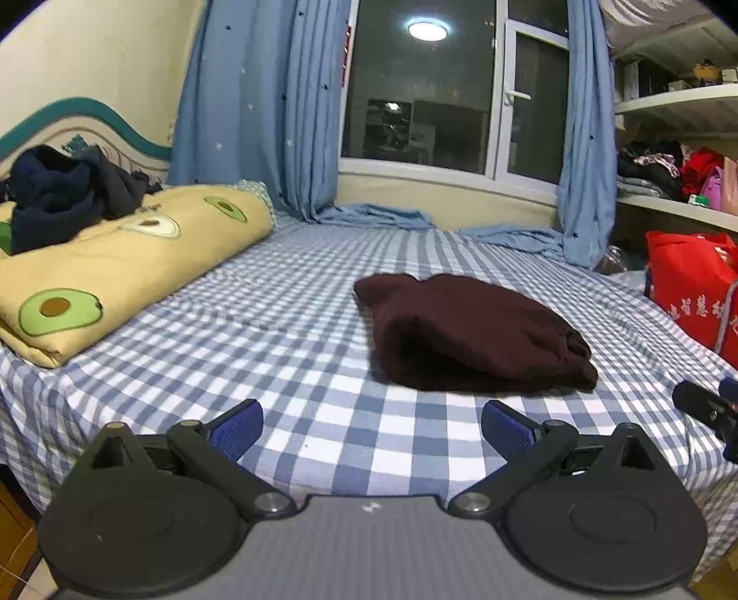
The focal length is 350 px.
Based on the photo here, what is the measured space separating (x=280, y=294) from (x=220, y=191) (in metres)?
0.526

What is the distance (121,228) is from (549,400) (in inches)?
31.73

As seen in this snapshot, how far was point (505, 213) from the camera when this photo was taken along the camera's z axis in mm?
1604

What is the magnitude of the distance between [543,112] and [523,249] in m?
0.867

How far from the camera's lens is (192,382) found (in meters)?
0.337

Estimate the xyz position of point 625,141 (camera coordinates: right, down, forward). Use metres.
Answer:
(1.398, -0.987, 1.310)

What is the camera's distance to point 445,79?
1472 mm

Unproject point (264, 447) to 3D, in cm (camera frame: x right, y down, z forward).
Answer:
(-9.3, 11.1, 27.2)

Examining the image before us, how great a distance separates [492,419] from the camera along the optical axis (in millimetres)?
129

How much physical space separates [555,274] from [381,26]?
1599 mm

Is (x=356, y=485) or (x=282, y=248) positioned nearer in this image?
(x=356, y=485)

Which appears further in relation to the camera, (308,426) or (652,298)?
(652,298)

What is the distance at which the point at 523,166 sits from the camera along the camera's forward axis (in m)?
1.577

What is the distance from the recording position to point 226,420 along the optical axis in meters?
0.108

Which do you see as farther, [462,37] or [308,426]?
[462,37]

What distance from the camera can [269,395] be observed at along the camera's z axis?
342 mm

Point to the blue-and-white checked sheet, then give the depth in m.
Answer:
[286,323], 0.513 m

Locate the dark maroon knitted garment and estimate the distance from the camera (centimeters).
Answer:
[466,335], 37.8 centimeters

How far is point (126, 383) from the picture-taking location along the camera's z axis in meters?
0.309
